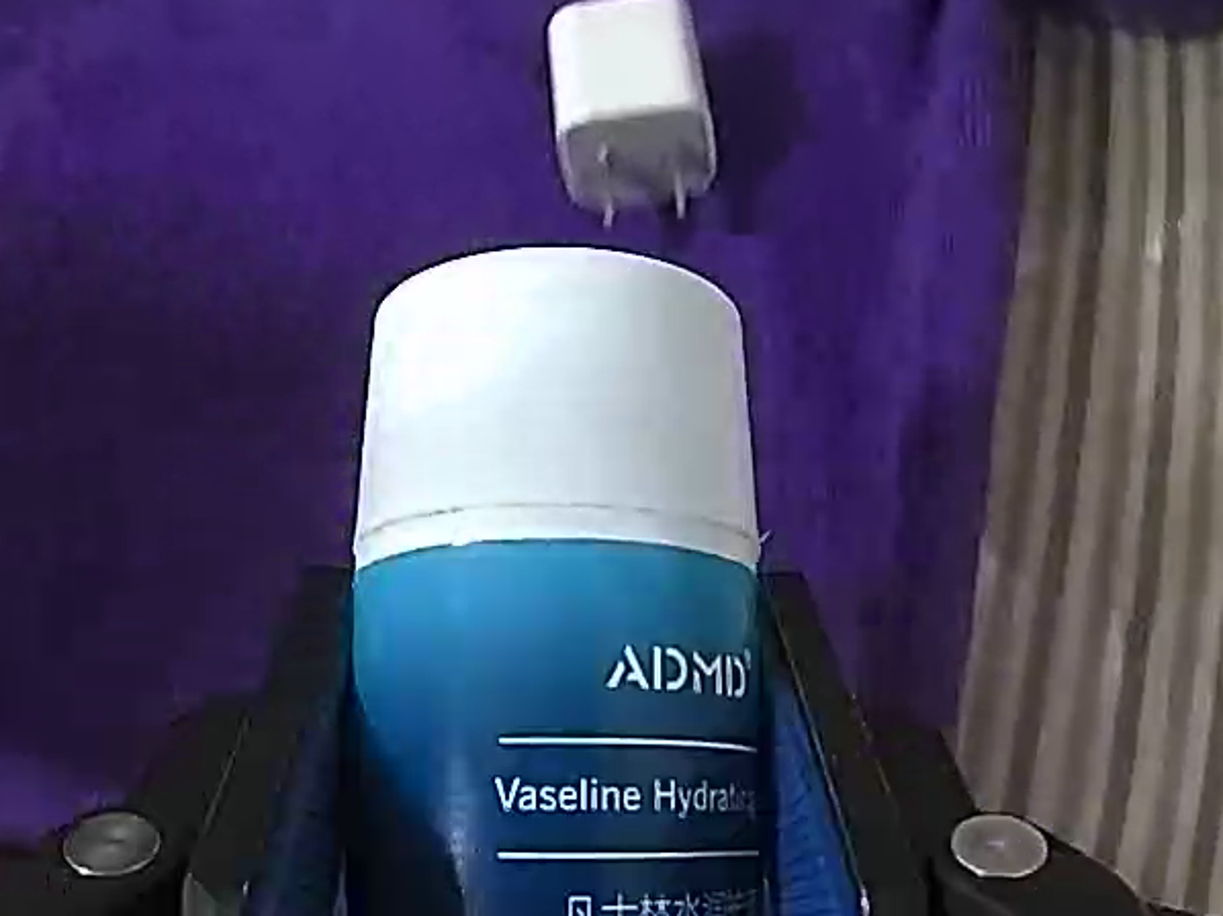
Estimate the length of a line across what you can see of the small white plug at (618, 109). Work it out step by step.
Physical span ≈ 2.7 cm
Edges: (554, 118), (706, 97)
Apparent span = √((706 − 554)² + (118 − 97)²) = 153 px
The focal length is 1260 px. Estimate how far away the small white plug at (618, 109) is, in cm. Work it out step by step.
Distance = focal length × physical span ÷ apparent span = 1260 × 2.7 ÷ 153 = 22.2 cm
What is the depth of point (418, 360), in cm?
10.6
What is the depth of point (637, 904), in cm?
8.3
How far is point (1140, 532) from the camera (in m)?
0.19
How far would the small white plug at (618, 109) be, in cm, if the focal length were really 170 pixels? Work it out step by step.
Distance = focal length × physical span ÷ apparent span = 170 × 2.7 ÷ 153 = 3.0 cm
